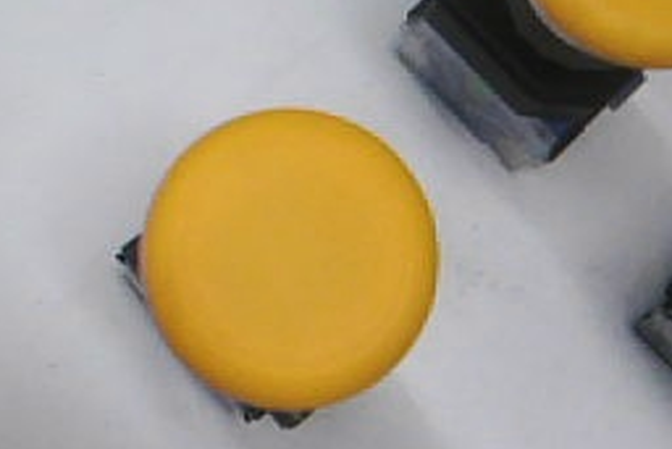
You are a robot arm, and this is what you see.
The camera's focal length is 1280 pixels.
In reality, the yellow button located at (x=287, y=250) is 3.7 centimeters wide.
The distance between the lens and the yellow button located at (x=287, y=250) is 16.1 centimeters.
